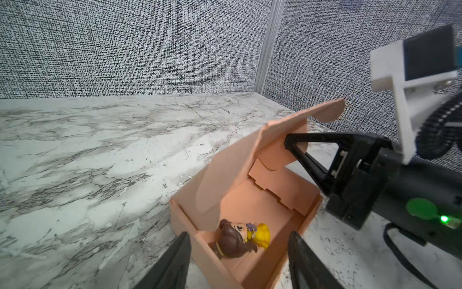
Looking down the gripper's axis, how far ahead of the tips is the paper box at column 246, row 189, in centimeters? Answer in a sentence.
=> Counting only the direction the gripper points, the paper box is ahead of the jaw tips by 13 cm.
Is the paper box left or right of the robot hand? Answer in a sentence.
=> In this image, the paper box sits on the gripper's right.
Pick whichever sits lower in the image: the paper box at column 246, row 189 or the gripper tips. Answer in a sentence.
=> In the image, the gripper tips appear lower than the paper box at column 246, row 189.
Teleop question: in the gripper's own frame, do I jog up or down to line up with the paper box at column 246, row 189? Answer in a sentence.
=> In the gripper frame, the vertical direction toward the paper box at column 246, row 189 is down.
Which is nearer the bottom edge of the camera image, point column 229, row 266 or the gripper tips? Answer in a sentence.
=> Point column 229, row 266 is nearer the bottom of the camera image than the gripper tips.
